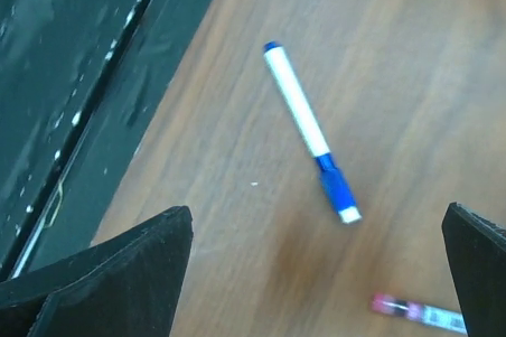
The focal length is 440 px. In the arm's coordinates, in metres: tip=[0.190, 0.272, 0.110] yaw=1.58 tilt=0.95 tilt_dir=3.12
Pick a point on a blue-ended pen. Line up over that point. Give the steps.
Blue-ended pen: at (335, 184)
Where the gripper would land: (311, 206)
Error right in the picture ~ 0.012 m
Error up in the picture ~ 0.012 m
Picture right, in the arm's axes = (cos(yaw), sin(yaw)) = (cos(1.58), sin(1.58)) = (-0.009, 1.000)
Picture up, in the arm's axes = (-sin(yaw), cos(yaw)) = (-1.000, -0.009)
Move = error right * picture right + error up * picture up = 0.012 * (-0.009, 1.000) + 0.012 * (-1.000, -0.009) = (-0.012, 0.012) m
Target = tip + move = (0.190, 0.272) + (-0.012, 0.012) = (0.178, 0.284) m
Distance to move = sqrt((-0.012)**2 + 0.012**2) = 0.017 m
Already lined up (within 0.02 m)? 0.017 < 0.02, so yes
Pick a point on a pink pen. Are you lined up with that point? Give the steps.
Pink pen: at (427, 315)
Where the gripper would land: (311, 206)
Error right in the picture ~ 0.062 m
Error up in the picture ~ -0.060 m
Picture right, in the arm's axes = (cos(yaw), sin(yaw)) = (cos(1.58), sin(1.58)) = (-0.009, 1.000)
Picture up, in the arm's axes = (-sin(yaw), cos(yaw)) = (-1.000, -0.009)
Move = error right * picture right + error up * picture up = 0.062 * (-0.009, 1.000) + (-0.060) * (-1.000, -0.009) = (0.059, 0.063) m
Target = tip + move = (0.190, 0.272) + (0.059, 0.063) = (0.249, 0.335) m
Distance to move = sqrt(0.059**2 + 0.063**2) = 0.086 m
Lined up (within 0.02 m)? 0.086 >= 0.02, so no
